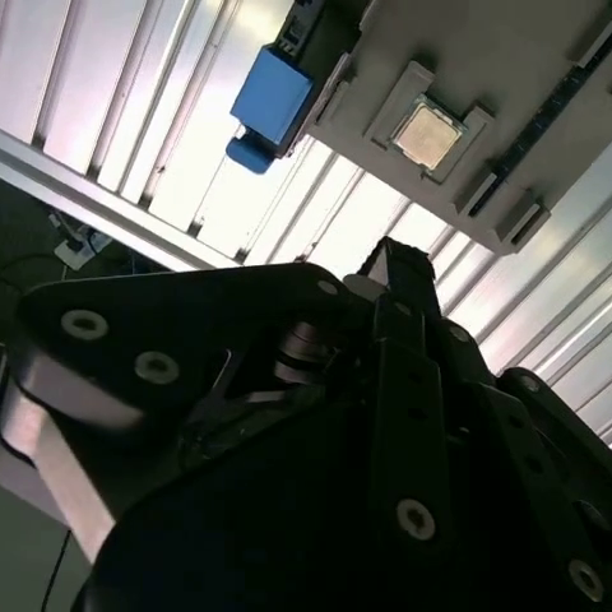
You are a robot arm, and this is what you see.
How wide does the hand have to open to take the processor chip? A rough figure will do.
The processor chip: about 3 centimeters.
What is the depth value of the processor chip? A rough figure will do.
Depth: 32 centimeters.
